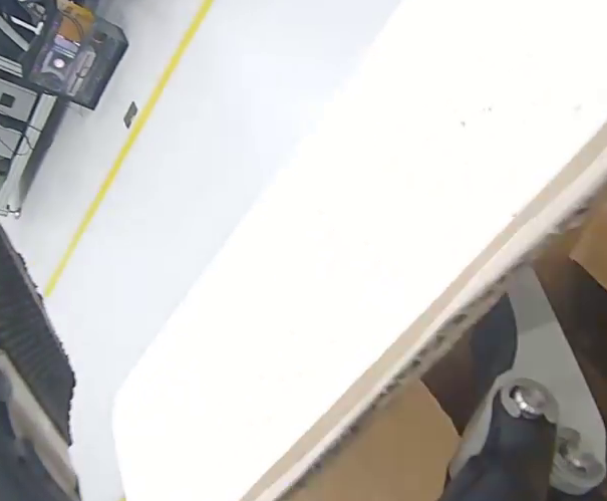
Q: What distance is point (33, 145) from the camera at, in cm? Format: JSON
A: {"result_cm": 297.4}
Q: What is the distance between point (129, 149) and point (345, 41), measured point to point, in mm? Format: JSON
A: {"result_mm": 1264}
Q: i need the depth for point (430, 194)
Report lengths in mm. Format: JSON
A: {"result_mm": 407}
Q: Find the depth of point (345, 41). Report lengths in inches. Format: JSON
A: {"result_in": 54.6}
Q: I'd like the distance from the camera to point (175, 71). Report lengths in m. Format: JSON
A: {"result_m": 2.069}
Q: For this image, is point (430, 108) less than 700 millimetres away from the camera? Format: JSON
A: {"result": true}
